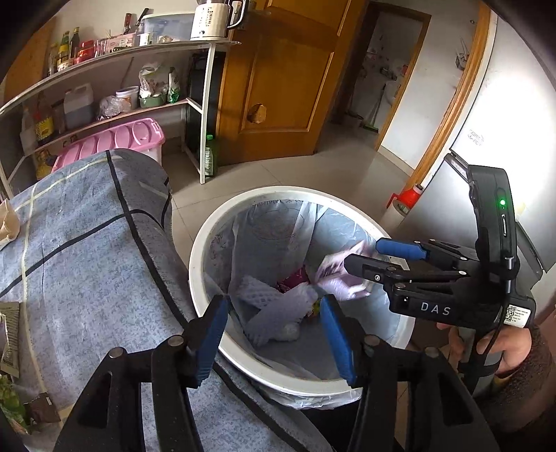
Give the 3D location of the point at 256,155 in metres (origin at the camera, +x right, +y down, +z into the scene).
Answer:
(-0.121, -0.550, 1.253)

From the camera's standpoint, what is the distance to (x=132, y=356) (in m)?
0.064

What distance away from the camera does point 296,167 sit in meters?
1.363

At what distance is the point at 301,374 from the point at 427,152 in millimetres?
1203

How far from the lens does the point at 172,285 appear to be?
0.526 feet

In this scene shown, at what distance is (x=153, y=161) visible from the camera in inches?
14.49

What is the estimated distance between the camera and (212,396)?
111mm

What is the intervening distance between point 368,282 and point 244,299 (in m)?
0.172

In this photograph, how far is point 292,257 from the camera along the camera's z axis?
333mm

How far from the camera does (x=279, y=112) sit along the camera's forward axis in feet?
3.603

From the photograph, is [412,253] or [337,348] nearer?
[337,348]

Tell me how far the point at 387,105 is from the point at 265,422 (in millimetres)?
3884

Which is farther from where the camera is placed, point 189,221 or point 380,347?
point 189,221

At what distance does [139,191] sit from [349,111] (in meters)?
3.049

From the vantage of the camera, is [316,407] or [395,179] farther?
[395,179]

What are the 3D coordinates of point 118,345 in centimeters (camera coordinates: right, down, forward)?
(-11.6, 7.6, 11.3)

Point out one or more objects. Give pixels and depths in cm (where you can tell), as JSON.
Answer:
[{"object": "white trash bin", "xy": [215, 229], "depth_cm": 21.2}, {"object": "shelf rack", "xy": [115, 87]}, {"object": "grey-blue cloth", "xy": [87, 250]}]

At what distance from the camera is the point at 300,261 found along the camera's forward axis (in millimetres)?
342
